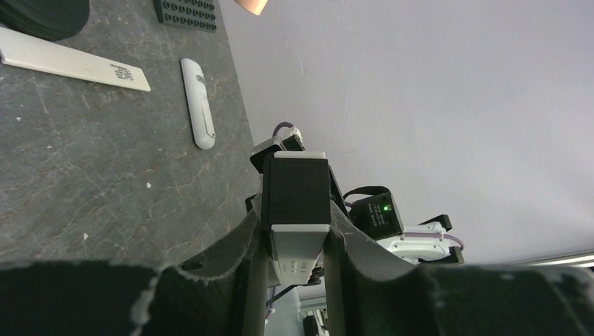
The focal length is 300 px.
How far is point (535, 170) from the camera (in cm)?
77.9
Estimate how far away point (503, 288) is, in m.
0.03
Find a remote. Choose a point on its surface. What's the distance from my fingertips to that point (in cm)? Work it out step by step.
Where the fingertips would meet: at (297, 208), depth ≈ 14.9 cm
Remote: at (201, 117), depth ≈ 45.9 cm
Forward = object depth − fingertip depth = 45.9 − 14.9 = 31.0 cm
Right of the fingertips ≈ -15.1 cm
Down from the fingertips ≈ -9.7 cm
Distance = √(forward² + right² + down²) = √(31.0² + (-15.1)² + (-9.7)²) = 35.8 cm
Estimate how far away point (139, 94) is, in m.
0.35
